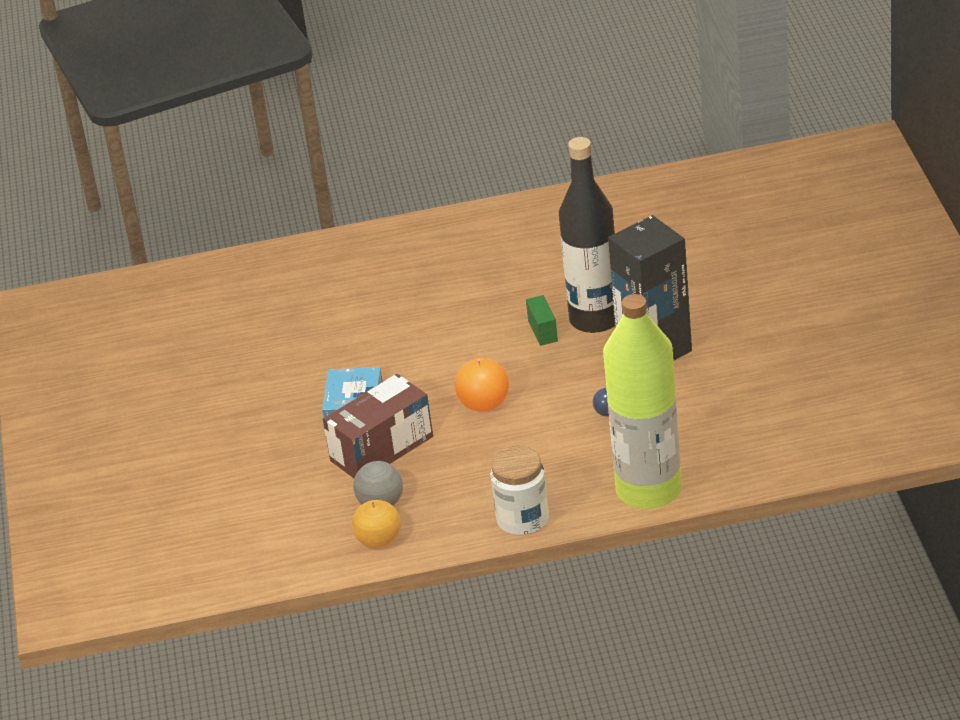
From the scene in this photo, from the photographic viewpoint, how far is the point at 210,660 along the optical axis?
450.3 cm

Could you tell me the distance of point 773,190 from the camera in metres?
4.077

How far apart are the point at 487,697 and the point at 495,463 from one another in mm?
969

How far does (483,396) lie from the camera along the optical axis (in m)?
3.698

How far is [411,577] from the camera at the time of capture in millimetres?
3506

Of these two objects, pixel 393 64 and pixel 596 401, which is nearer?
pixel 596 401

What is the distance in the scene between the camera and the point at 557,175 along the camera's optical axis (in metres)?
5.490

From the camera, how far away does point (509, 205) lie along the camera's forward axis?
161.96 inches

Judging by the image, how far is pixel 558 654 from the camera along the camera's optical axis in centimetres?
443.4

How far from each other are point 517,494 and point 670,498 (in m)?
0.213

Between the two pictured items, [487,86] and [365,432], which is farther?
[487,86]

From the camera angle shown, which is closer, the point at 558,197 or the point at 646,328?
the point at 646,328

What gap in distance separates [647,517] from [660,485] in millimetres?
46

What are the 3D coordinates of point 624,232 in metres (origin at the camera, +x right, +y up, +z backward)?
(0.197, 0.174, -3.697)

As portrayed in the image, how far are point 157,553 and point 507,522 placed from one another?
0.468 meters

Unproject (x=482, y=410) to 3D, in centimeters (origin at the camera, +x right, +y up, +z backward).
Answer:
(0.3, -6.9, -371.9)

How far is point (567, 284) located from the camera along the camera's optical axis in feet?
12.551
